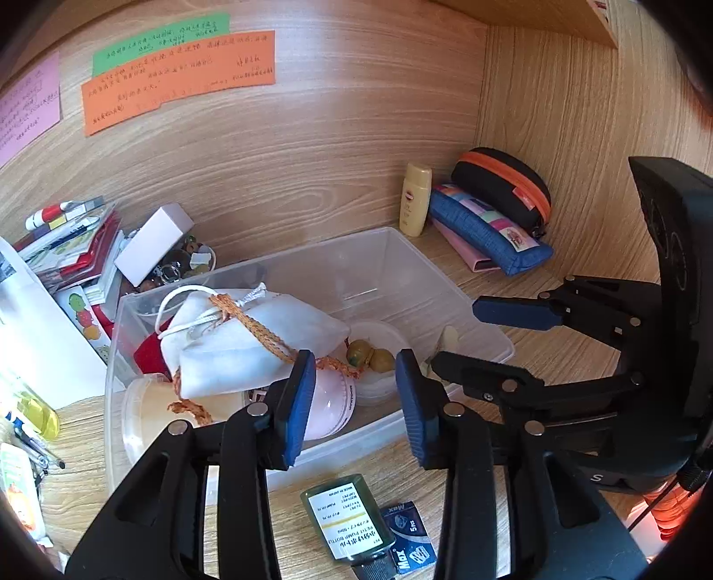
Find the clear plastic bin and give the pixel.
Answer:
[450, 286]

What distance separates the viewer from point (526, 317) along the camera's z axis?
0.450ft

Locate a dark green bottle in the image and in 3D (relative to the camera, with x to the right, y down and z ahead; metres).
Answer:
[348,518], at (-0.005, 0.120, 0.106)

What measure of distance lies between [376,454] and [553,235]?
0.36 meters

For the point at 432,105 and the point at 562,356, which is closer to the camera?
the point at 562,356

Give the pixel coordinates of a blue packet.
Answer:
(412, 538)

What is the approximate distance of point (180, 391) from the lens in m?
0.09

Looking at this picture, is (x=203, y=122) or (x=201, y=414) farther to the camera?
(x=203, y=122)

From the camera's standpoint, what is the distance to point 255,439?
64mm

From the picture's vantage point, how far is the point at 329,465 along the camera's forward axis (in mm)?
160

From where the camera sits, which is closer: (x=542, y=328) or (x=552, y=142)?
(x=542, y=328)

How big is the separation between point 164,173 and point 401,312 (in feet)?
0.94

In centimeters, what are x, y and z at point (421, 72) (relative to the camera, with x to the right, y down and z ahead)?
(8.5, -28.2, 27.0)

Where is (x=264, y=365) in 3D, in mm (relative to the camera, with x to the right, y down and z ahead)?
(-40, 34, 111)

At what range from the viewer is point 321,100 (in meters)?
0.25

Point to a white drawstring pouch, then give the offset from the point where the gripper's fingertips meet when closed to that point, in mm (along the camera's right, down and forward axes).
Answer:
[250, 339], offset (-44, -13, -24)

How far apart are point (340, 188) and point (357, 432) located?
0.29m

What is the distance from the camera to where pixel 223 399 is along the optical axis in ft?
0.35

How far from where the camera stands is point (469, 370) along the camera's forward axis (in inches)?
4.67

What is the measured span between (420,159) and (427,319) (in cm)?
24.9

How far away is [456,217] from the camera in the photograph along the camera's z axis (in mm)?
325
